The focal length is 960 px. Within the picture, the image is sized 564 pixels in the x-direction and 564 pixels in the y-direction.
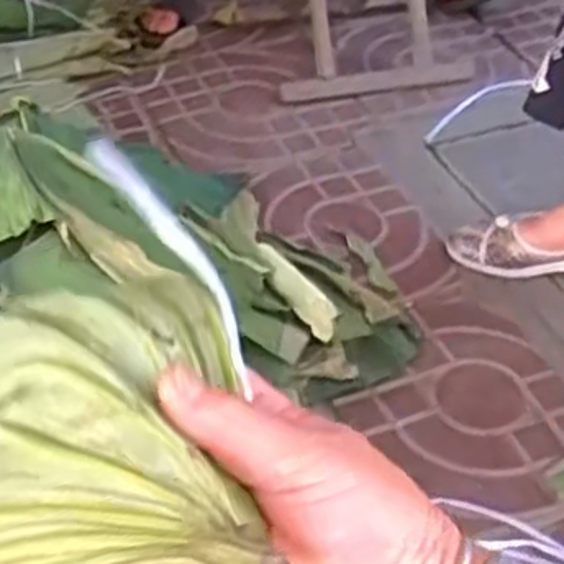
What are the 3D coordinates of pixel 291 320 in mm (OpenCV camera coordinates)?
(9, 42, 1035)

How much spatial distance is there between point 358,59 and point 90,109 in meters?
0.459

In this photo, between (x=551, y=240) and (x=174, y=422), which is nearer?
(x=174, y=422)

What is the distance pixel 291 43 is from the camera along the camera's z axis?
1656 millimetres

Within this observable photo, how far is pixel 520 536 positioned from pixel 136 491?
719mm

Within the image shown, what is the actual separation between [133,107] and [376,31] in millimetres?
465

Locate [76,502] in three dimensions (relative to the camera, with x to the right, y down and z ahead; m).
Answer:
(-0.059, 0.063, 0.269)

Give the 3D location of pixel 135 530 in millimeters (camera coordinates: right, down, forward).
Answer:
(-40, 68, 261)

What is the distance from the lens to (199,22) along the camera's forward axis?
5.524 feet

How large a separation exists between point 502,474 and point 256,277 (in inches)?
12.77

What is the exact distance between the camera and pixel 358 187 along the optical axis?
4.366 feet

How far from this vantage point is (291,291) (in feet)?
3.323

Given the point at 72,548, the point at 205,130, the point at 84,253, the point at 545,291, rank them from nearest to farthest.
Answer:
1. the point at 72,548
2. the point at 84,253
3. the point at 545,291
4. the point at 205,130

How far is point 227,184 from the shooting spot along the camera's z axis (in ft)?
4.454

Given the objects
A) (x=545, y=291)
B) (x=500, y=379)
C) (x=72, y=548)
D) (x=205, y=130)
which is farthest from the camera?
(x=205, y=130)

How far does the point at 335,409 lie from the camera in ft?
3.375

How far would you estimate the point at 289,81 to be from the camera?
1.518m

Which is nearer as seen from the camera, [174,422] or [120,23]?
[174,422]

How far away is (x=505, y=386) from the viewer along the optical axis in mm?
1071

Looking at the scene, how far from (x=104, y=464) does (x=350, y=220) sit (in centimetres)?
100.9

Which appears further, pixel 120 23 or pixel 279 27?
pixel 279 27

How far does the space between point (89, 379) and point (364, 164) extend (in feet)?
3.640

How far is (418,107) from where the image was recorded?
1.487 metres
